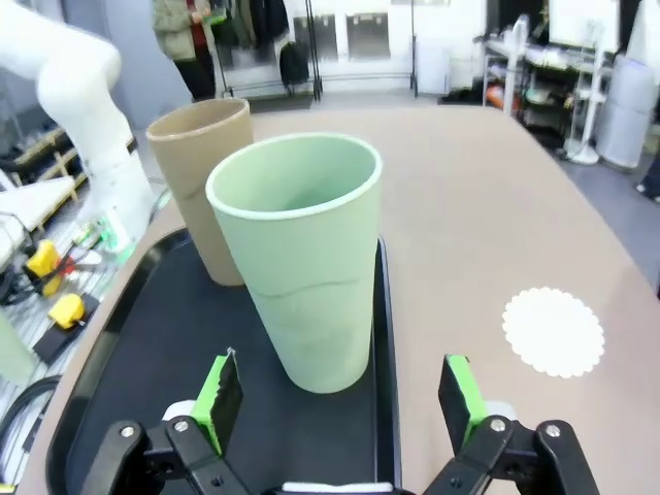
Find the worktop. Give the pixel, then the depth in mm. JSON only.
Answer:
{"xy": [485, 206], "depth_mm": 419}

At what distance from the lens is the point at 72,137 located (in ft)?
1.66

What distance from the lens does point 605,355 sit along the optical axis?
0.807 ft

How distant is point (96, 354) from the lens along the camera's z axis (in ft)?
0.94

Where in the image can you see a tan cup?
[206,222]

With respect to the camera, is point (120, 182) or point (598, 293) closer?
point (598, 293)

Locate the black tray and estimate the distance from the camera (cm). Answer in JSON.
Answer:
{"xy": [135, 345], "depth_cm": 30.3}

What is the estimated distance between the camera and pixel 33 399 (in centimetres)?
41.0

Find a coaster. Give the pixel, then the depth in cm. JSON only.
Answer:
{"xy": [554, 330], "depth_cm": 27.4}

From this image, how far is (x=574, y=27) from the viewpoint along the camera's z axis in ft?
5.88

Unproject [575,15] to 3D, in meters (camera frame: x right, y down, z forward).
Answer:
(1.668, -1.668, 1.742)

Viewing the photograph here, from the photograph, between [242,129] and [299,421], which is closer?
[299,421]

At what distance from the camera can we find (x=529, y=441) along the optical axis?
85 millimetres

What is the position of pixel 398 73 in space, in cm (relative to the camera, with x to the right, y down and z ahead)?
(71.4, -198.7, 358.9)

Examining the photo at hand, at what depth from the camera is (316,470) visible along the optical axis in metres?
0.21

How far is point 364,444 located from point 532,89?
9.399 ft

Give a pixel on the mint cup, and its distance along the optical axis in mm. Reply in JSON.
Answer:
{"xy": [304, 259], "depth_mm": 162}

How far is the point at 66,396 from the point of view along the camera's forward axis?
0.26m

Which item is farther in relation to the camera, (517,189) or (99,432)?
(517,189)

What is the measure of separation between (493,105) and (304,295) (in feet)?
10.78

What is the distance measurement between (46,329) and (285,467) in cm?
55.5

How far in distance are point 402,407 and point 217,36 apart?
3.95 meters
